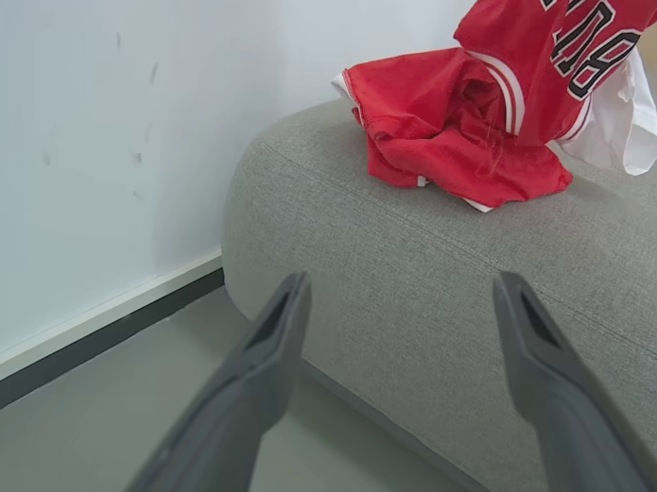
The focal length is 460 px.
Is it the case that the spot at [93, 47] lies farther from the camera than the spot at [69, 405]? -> no
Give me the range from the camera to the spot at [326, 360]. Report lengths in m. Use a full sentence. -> The z-distance from the camera to the spot at [326, 360] is 0.492 meters.
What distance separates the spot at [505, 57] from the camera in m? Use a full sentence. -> The distance from the camera to the spot at [505, 57] comes out to 0.361 meters.
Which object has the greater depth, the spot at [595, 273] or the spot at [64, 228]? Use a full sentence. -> Seen from the camera, of the spot at [595, 273] and the spot at [64, 228] the further one is the spot at [64, 228].
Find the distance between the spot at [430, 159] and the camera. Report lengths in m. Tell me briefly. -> The spot at [430, 159] is at a depth of 0.377 meters.
